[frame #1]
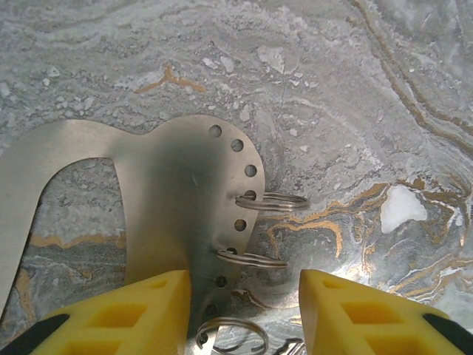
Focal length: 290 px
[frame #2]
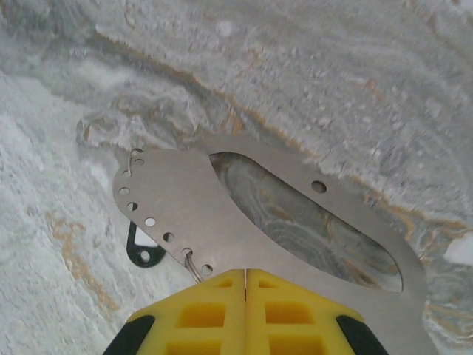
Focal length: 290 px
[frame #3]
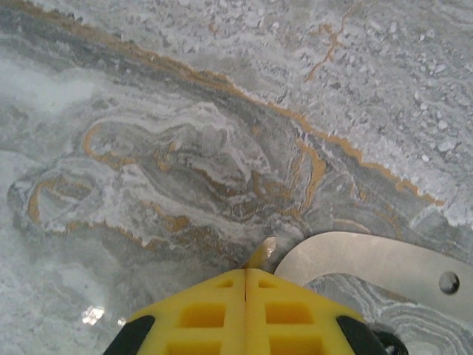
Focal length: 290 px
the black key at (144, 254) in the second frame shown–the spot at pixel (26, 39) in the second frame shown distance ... 17 cm
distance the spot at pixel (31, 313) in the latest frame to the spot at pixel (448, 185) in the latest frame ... 15 cm
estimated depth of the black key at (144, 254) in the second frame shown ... 16 cm
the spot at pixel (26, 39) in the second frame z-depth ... 19 cm
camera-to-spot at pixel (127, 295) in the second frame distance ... 16 cm
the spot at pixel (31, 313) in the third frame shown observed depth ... 9 cm
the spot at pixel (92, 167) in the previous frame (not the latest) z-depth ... 17 cm
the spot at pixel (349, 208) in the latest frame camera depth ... 10 cm
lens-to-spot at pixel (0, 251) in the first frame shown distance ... 8 cm
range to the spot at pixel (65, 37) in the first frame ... 8 cm
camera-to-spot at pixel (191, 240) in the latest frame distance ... 10 cm
